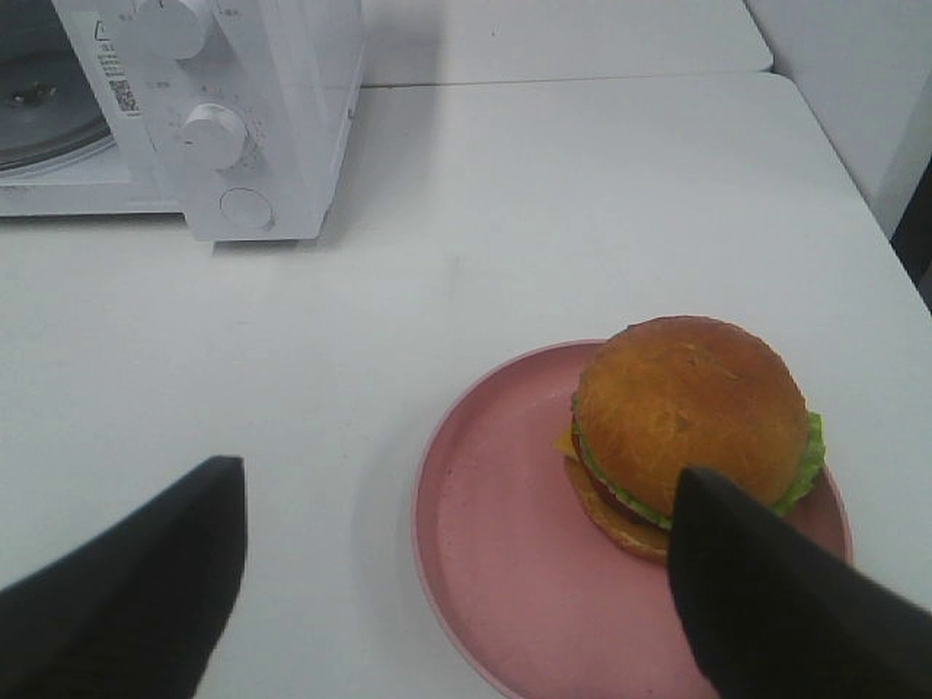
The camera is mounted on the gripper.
**What left-right shift would put the TCP in line with the pink plate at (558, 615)? Reply in plain English.**
For the pink plate: 4.6 centimeters to the right.

**Teleop question: on the wrist feed, do I drive up or down to aim at the pink plate? Reply in plain English.**
Down.

**To line the tool tip up with the microwave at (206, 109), do you move up or down in the image? Reply in plain English.**
Needs to go up.

**Relative to my gripper, is the burger on the left or the right? Reply in plain English.**
Hmm, right.

**Tell me how much farther the gripper must advance to line up with the microwave. Reply in plain English.**
Around 36.3 centimeters forward.

**Tell me the along-axis distance from the gripper's tips to the pink plate. Reply in plain English.**
Around 16.3 centimeters to go.

**Compute the distance along the gripper's forward axis from the finger tips to the burger. Reply in plain English.**
16.9 centimeters from the fingertips.

